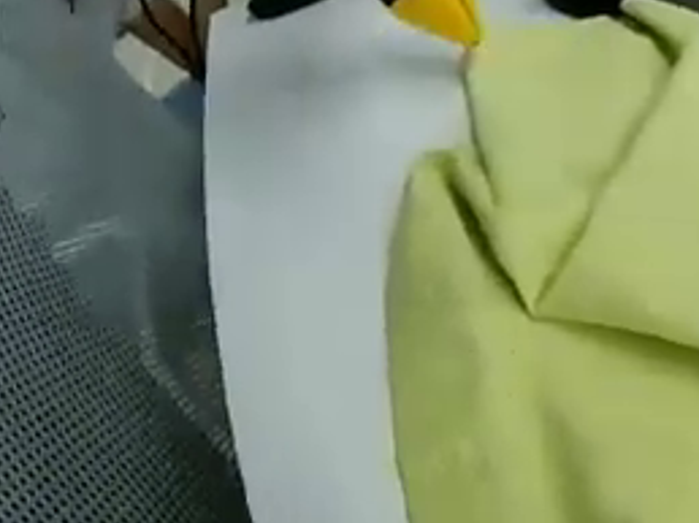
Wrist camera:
1. Is point (483, 1) less than 900 millimeters from the camera?
Yep.
2. Tell me how much more distant point (237, 155) is than point (540, 375).
148 millimeters.
3. Which one is more distant from the lens: point (242, 63) or point (334, 372)?
Point (242, 63).
4. How far are point (237, 155) and point (483, 1) from each other?
217 millimeters.
5. What depth does the camera see point (694, 502) at?
110 millimeters.
6. Depth estimate for point (556, 516), please.
123 millimeters.
